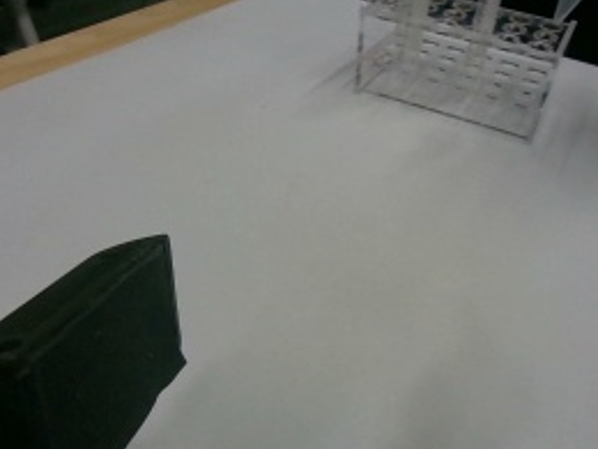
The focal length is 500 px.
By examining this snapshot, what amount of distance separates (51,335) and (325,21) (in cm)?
53.3

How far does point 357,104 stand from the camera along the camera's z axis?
412 millimetres

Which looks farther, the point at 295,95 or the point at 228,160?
the point at 295,95

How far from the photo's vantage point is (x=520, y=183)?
1.097ft

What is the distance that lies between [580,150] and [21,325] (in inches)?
15.75

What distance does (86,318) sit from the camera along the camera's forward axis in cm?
7.0

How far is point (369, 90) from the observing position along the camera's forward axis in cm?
42.3

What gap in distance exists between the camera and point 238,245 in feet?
0.952

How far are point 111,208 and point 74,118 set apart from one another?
111mm

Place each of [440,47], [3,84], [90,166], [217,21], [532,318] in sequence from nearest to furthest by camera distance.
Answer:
[532,318] < [90,166] < [440,47] < [3,84] < [217,21]

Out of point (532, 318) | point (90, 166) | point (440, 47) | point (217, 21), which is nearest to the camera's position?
point (532, 318)

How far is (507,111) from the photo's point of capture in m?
0.372

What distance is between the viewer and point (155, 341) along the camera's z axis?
0.278 feet

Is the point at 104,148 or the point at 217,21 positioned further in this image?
the point at 217,21

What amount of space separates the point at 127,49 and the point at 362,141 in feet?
0.805

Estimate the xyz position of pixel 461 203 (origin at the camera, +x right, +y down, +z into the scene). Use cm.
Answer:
(10.7, -1.4, 31.7)

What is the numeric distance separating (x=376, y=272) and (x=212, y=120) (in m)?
0.189

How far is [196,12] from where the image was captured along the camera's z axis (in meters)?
0.597

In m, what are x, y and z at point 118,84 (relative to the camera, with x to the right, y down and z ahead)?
(-0.143, -0.113, 0.428)

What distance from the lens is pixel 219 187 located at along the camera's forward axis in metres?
0.329

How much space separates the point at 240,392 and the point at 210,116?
0.771ft

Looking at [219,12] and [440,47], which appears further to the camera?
[219,12]

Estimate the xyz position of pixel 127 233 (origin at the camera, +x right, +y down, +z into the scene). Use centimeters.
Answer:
(-9.5, 0.5, 29.7)
